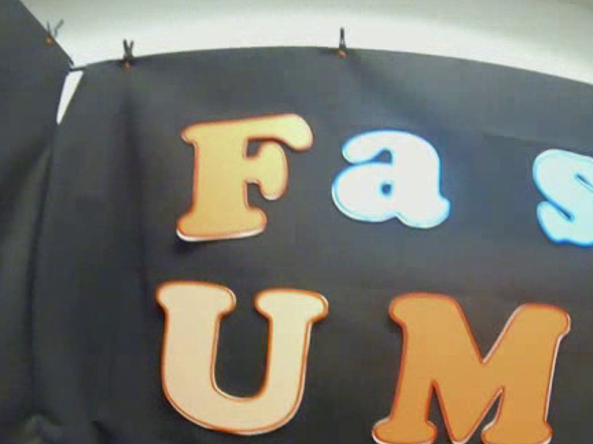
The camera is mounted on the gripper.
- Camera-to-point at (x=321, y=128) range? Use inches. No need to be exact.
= 34
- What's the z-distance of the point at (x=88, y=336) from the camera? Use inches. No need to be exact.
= 31
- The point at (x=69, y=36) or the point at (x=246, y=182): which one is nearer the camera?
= point at (x=246, y=182)
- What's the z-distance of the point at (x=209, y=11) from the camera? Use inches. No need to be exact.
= 43
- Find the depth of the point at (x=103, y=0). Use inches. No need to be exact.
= 47
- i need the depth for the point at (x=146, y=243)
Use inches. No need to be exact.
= 33
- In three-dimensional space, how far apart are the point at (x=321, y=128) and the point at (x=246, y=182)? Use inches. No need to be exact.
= 8
